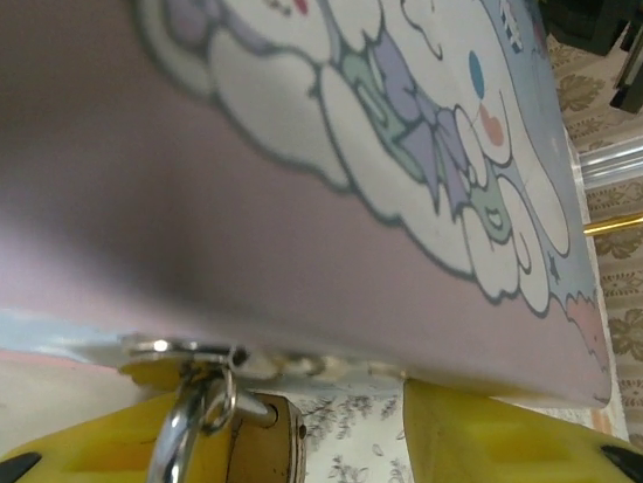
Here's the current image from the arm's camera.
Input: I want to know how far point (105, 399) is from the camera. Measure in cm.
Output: approximately 8.8 centimetres
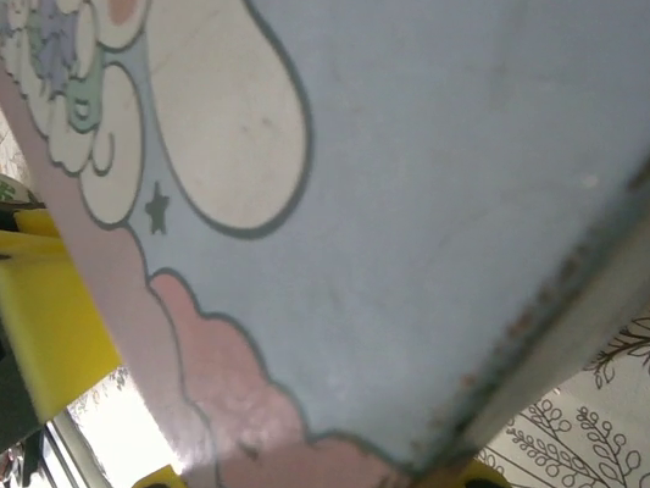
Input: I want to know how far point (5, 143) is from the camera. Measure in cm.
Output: approximately 40.0 centimetres
